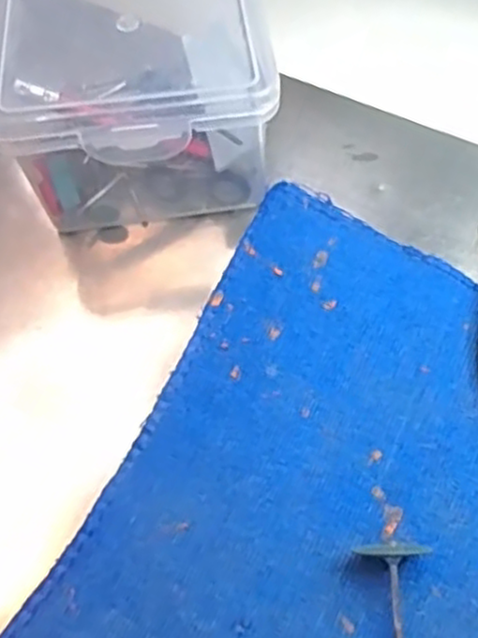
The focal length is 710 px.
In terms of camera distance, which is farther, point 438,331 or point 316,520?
point 438,331

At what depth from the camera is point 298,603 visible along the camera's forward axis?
202mm

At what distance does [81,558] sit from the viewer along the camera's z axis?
0.688 feet

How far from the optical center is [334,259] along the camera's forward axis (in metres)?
0.250

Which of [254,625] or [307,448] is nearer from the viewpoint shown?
[254,625]

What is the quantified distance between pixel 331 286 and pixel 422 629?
0.351 ft

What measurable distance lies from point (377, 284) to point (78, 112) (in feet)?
0.370

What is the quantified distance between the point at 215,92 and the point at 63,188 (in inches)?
2.94

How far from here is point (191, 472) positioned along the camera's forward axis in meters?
0.220

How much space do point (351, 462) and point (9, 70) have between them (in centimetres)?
15.7

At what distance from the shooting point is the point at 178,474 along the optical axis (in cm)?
22.0

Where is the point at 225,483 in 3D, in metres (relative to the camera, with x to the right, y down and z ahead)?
(-0.004, 0.048, 0.219)

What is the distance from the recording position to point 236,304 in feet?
0.802

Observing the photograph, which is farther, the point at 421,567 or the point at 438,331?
the point at 438,331

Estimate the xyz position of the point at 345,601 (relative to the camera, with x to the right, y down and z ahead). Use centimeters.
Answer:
(2.9, 7.7, 20.2)

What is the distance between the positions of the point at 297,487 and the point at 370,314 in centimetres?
6.2

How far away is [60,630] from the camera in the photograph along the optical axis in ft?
0.673

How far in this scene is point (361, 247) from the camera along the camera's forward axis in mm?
252

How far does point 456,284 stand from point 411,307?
19 millimetres

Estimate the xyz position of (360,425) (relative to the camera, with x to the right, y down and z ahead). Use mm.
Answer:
(38, 32, 223)

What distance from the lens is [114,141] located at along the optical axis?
214 millimetres
